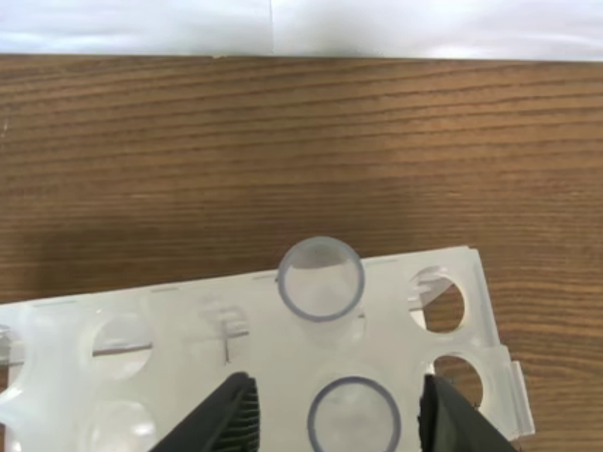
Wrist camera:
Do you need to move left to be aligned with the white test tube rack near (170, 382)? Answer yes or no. yes
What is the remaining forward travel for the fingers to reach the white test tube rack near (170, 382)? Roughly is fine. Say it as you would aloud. two centimetres
